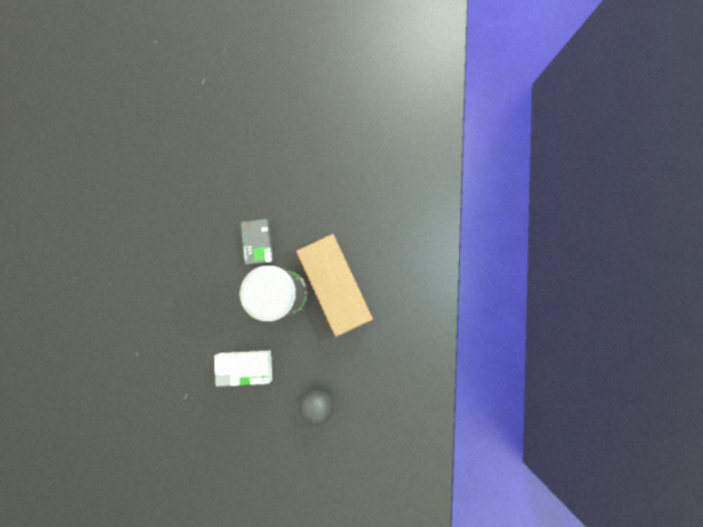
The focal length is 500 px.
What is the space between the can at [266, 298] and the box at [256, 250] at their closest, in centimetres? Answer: 1.4
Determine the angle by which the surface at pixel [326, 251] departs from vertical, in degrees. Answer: 90
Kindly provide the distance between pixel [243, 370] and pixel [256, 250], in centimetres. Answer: 14.2
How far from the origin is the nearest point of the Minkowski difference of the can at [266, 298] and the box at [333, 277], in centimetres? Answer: 0.8
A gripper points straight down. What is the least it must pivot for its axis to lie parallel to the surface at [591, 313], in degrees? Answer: 0
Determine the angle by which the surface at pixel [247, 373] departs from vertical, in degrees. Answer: 90
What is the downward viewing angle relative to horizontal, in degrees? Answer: 87
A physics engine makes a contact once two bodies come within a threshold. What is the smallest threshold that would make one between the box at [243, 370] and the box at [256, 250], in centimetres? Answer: 10.5
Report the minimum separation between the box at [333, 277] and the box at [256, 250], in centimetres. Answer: 3.3
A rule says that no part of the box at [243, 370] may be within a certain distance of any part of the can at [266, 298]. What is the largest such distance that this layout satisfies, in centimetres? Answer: 4.5
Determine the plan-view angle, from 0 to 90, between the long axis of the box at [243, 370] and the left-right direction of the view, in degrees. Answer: 3
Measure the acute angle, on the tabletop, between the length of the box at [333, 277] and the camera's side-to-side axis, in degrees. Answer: 65
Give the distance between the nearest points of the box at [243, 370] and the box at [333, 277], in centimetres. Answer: 8.1
